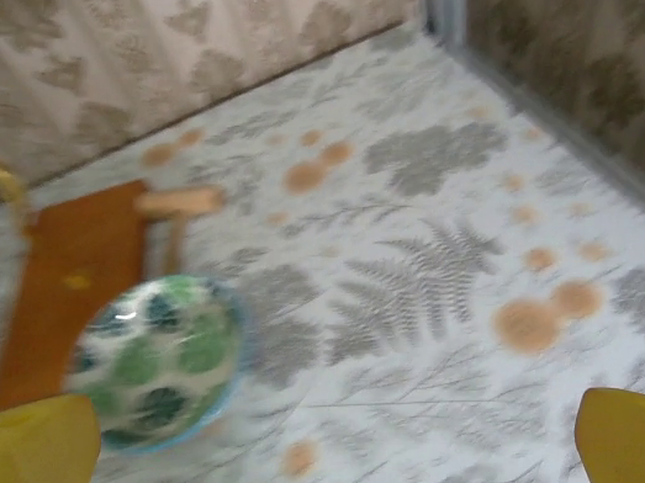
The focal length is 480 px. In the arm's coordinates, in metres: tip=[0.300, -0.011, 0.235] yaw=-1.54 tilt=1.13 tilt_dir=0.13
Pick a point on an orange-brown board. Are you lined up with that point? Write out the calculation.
Orange-brown board: at (70, 274)
Spot straight below the gripper: below the image
Gap right in the image ≈ -0.277 m
Gap up in the image ≈ 0.213 m
Image right, in the arm's axes = (cos(yaw), sin(yaw)) = (cos(-1.54), sin(-1.54)) = (0.031, -1.000)
Image up, in the arm's axes = (-sin(yaw), cos(yaw)) = (1.000, 0.031)
Move = gap right × image right + gap up × image up = -0.277 × (0.031, -1.000) + 0.213 × (1.000, 0.031) = (0.204, 0.284) m
Goal = tip + move = (0.300, -0.011) + (0.204, 0.284) = (0.504, 0.273) m
Length of the move = √(0.204² + 0.284²) = 0.350 m
Lined up (within 0.02 m)? 0.350 ≥ 0.02, so no
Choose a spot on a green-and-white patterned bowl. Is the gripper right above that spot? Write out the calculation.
Green-and-white patterned bowl: at (157, 360)
Spot straight below the gripper: below the image
Gap right in the image ≈ -0.177 m
Gap up in the image ≈ 0.125 m
Image right, in the arm's axes = (cos(yaw), sin(yaw)) = (cos(-1.54), sin(-1.54)) = (0.031, -1.000)
Image up, in the arm's axes = (-sin(yaw), cos(yaw)) = (1.000, 0.031)
Move = gap right × image right + gap up × image up = -0.177 × (0.031, -1.000) + 0.125 × (1.000, 0.031) = (0.120, 0.181) m
Goal = tip + move = (0.300, -0.011) + (0.120, 0.181) = (0.420, 0.170) m
Length of the move = √(0.120² + 0.181²) = 0.217 m
Lined up (within 0.02 m)? 0.217 ≥ 0.02, so no
